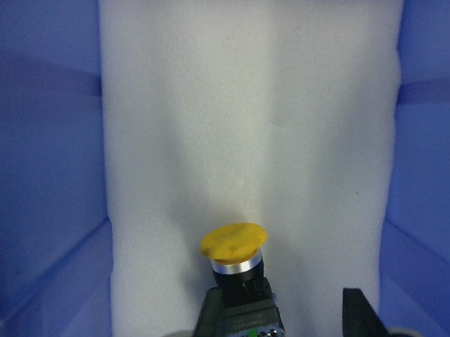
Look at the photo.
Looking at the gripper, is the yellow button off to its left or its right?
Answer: The answer is left.
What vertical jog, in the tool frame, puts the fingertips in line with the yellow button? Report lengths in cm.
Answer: 1.5 cm up.
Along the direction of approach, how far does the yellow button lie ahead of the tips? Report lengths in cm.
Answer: Looks like 4.6 cm.
